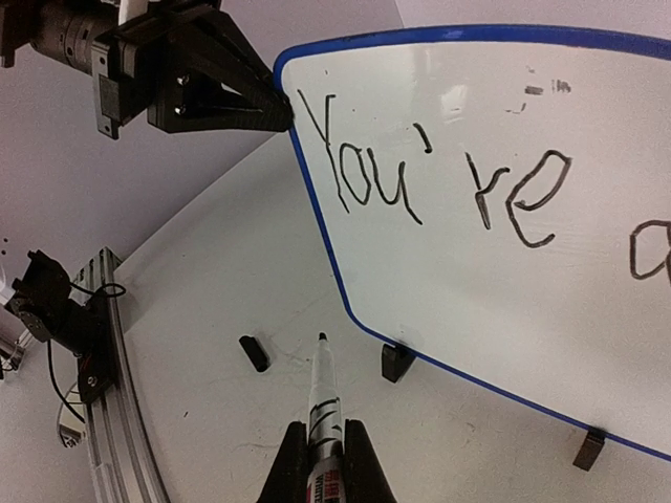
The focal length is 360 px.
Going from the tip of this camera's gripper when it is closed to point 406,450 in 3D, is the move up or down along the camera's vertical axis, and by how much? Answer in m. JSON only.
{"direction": "down", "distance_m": 0.088}

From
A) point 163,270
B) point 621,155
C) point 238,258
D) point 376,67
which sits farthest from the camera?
point 163,270

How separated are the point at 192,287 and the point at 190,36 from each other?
33.9cm

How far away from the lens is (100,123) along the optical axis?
17.1 cm

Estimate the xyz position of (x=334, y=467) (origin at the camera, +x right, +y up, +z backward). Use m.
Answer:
(0.002, -0.054, -0.081)

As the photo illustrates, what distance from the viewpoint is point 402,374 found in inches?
10.59

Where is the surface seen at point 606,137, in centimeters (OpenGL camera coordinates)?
(9.2, 3.9, -9.1)

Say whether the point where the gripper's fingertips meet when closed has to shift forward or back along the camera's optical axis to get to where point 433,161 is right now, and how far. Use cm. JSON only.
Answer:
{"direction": "forward", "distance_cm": 5.4}

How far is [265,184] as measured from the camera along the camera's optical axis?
525mm

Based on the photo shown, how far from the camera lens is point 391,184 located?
0.565 ft

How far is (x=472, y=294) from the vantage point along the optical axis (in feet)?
0.591

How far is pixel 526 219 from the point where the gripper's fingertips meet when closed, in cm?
11.0

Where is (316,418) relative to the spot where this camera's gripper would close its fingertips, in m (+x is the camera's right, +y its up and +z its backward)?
(-0.006, 0.001, -0.008)

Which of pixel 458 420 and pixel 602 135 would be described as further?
pixel 458 420

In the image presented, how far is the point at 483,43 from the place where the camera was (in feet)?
0.330

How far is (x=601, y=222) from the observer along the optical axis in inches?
4.30

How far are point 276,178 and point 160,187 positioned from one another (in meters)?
0.227

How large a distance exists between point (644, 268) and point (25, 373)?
0.818m

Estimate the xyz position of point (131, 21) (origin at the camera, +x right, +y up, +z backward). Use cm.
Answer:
(-10.9, 13.0, -15.2)

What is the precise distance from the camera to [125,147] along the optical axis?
518mm

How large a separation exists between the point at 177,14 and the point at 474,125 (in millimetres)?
173

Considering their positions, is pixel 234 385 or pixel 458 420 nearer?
pixel 458 420

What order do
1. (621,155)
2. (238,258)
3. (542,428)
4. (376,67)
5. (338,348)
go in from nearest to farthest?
(621,155) < (376,67) < (542,428) < (338,348) < (238,258)

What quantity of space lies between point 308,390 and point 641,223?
0.266 m

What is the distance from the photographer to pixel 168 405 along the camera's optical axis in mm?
336

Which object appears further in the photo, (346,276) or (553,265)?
(346,276)

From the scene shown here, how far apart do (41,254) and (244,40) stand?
37.6 cm
